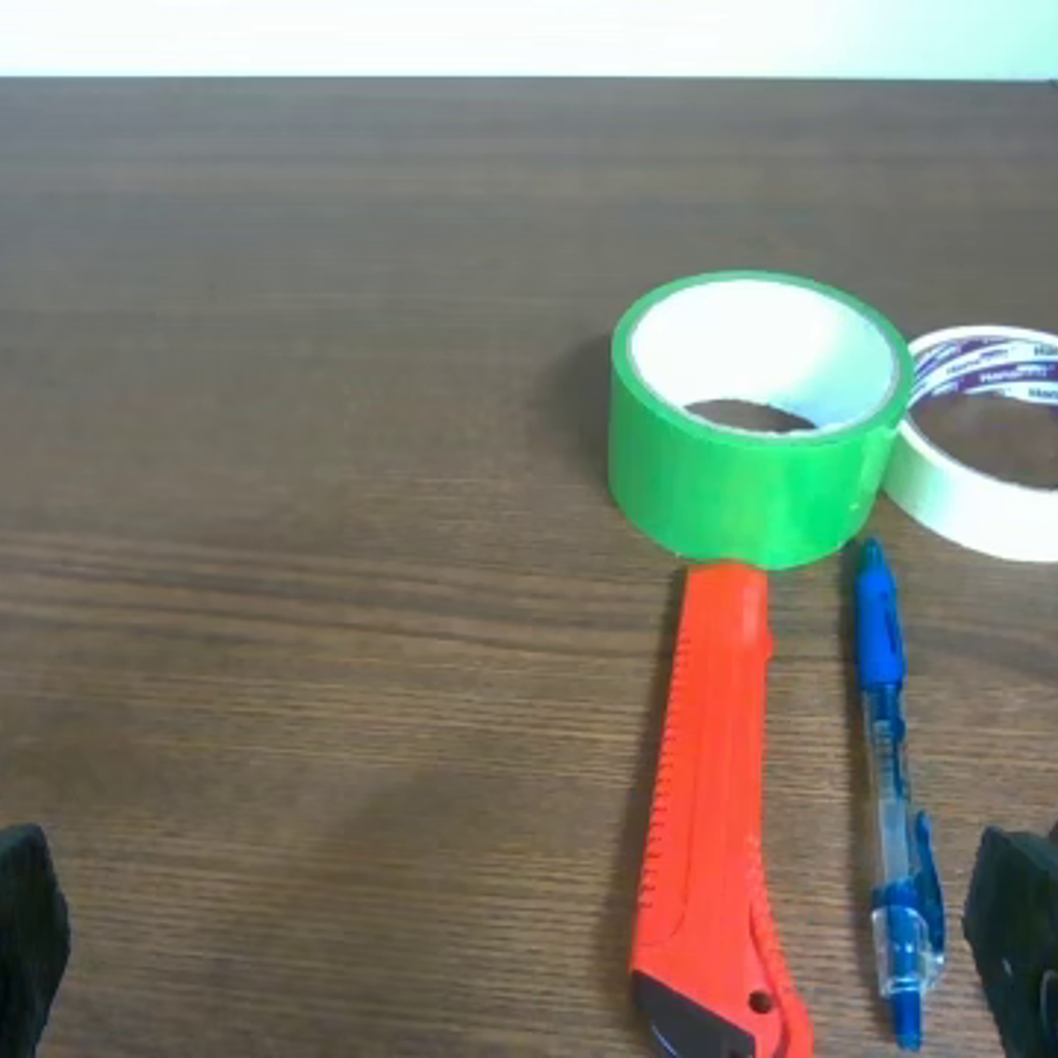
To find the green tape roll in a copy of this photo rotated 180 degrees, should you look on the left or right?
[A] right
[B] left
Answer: B
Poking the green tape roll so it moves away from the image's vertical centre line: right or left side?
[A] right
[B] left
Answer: B
